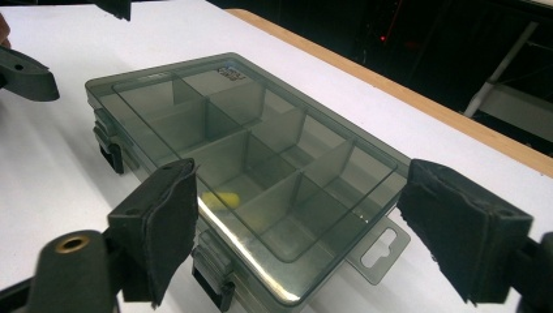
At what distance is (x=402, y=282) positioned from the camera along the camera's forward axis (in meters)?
0.17

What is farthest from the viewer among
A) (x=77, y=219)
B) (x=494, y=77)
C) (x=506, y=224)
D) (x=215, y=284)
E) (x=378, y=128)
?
(x=494, y=77)

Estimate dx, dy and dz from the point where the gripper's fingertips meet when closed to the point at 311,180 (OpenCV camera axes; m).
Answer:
(0.011, 0.005, 0.051)

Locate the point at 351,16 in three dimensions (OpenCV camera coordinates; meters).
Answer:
(0.369, -0.686, 1.367)

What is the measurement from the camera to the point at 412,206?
0.09 metres

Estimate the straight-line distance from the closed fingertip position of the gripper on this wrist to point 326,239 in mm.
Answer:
36

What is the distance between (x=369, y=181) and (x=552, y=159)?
1.011 feet

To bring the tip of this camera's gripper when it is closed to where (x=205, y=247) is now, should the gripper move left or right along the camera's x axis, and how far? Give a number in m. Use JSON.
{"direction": "left", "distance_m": 0.040}

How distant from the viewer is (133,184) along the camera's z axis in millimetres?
192

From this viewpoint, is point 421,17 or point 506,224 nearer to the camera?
point 506,224

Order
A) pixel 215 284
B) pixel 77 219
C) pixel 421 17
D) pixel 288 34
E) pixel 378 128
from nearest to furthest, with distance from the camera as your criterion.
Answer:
1. pixel 215 284
2. pixel 77 219
3. pixel 378 128
4. pixel 288 34
5. pixel 421 17

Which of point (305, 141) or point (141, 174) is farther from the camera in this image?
point (305, 141)

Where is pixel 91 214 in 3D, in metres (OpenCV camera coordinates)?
(-0.111, 0.035, 0.170)

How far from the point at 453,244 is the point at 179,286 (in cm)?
12.9

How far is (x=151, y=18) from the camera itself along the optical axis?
43.5 cm

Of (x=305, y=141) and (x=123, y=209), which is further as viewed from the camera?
(x=305, y=141)

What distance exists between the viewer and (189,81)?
0.25m

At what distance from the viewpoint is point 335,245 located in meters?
0.13

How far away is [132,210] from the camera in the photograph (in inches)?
2.46

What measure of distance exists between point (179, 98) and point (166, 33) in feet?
0.71

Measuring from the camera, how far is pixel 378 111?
0.33 metres

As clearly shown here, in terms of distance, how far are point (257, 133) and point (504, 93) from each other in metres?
1.59

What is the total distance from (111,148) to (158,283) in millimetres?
142

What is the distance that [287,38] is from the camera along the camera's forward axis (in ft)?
1.74

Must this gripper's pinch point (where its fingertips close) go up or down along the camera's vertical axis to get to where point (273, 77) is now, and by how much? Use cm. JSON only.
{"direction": "up", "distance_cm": 7.9}

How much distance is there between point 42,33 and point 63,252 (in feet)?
1.34

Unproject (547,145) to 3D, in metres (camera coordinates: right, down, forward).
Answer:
(1.517, -0.068, 1.572)
